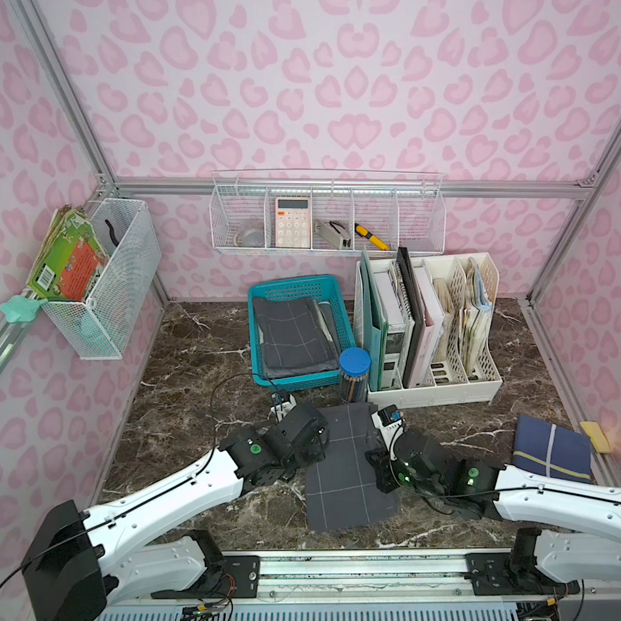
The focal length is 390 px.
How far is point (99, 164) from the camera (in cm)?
90.2
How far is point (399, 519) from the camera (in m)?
0.818
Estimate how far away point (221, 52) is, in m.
0.779
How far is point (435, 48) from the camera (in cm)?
77.7
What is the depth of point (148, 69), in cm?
79.0
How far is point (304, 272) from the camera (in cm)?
120.1
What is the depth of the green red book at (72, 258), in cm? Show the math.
True size ≈ 17.0 cm
Opposite edges: (56, 300), (88, 217)
Size in the image = √((88 − 56)² + (300 − 217)²) = 89 px
Distance from the camera = focal length × true size ÷ size in the image = 390 × 17.0 ÷ 89 = 74.5 cm
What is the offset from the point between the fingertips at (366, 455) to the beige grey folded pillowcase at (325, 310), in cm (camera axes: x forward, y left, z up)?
35.6, 8.9, 31.8
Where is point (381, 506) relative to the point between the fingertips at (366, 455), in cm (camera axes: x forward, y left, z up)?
2.3, -3.4, -11.6
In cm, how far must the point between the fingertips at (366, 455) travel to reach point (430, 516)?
19.5
